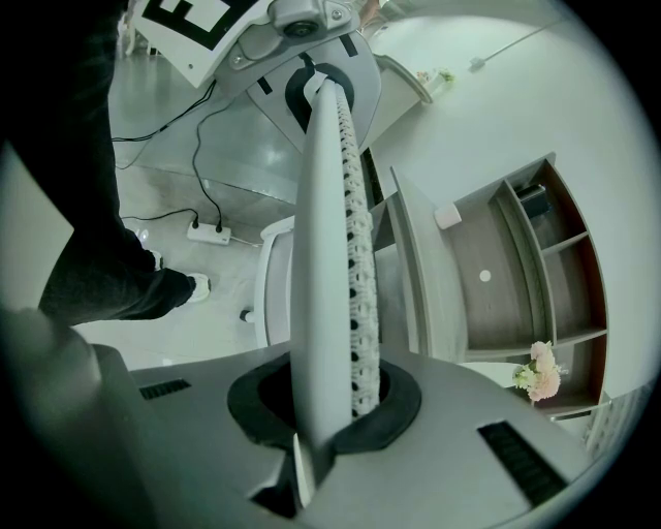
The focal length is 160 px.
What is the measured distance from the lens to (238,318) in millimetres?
666

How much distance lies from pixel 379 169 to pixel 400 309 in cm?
109.8

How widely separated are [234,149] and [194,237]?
0.48 metres

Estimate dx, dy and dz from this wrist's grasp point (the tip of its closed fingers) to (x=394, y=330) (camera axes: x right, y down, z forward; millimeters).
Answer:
(362, 337, 700)

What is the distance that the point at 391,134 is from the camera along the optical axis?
106.0 cm

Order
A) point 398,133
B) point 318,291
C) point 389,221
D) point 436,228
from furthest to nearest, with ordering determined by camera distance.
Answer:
point 398,133 > point 389,221 > point 436,228 > point 318,291

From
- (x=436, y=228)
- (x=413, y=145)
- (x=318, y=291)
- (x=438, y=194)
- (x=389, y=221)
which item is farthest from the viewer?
(x=413, y=145)

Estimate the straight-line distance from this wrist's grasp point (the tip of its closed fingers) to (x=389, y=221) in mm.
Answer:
636

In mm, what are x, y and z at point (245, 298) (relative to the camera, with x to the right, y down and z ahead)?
(-435, 185, 718)

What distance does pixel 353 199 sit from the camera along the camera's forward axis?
0.08 metres

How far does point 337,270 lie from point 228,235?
2.828 feet

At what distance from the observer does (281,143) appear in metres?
0.77

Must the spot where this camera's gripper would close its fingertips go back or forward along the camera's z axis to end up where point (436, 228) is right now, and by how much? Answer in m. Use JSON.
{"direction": "forward", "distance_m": 0.425}

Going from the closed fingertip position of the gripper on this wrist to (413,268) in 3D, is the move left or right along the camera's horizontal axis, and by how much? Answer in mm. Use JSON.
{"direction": "right", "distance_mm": 234}

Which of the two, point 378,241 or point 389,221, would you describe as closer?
point 389,221

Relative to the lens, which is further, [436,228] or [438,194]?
[438,194]

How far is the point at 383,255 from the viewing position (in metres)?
0.96

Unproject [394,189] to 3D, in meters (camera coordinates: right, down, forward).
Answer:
(0.455, -0.523, 1.030)

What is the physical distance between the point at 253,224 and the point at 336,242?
90.2 cm

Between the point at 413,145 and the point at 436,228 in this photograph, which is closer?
the point at 436,228

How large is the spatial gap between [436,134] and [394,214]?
86.6 cm

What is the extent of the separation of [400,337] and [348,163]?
91.0cm

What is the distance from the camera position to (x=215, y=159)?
0.53 m

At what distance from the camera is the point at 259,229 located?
860 millimetres

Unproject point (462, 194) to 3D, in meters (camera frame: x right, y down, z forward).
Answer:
(0.670, -0.342, 0.624)

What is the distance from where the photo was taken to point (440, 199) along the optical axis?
73.0cm

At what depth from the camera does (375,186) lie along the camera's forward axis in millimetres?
1181
